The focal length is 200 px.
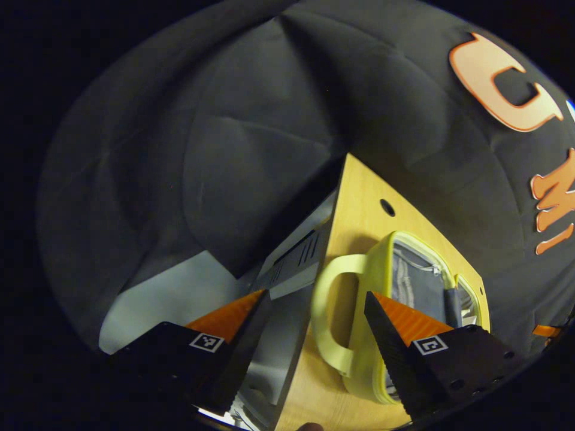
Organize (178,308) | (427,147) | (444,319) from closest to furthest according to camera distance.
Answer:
(444,319), (427,147), (178,308)

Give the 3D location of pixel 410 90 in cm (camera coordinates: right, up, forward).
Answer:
(25.3, 32.3, 27.0)

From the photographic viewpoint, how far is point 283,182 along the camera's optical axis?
57.1 centimetres

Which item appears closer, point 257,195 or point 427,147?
point 427,147

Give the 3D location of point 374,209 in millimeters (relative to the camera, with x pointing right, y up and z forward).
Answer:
(198, 17, 406)

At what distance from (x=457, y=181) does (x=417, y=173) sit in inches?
5.22

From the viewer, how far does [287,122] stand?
0.430 meters

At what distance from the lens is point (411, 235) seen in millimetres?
249

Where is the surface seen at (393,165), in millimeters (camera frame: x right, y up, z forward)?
(287, 161, 453)

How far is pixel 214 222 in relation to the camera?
62.9 centimetres

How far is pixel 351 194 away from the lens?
395 mm

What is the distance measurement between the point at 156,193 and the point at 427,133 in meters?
0.766

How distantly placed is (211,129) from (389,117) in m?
0.430

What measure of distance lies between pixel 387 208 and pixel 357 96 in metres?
0.329

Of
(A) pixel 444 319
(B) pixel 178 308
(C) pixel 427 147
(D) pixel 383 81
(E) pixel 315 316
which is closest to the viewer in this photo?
(E) pixel 315 316

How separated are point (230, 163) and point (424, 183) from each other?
1.808 feet

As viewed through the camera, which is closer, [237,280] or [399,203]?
[399,203]

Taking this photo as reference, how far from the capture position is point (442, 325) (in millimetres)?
63

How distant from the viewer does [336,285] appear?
209 mm

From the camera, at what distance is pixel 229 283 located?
2.813 ft

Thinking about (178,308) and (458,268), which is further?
(178,308)

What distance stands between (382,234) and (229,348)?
372 millimetres

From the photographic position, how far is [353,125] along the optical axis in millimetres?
414
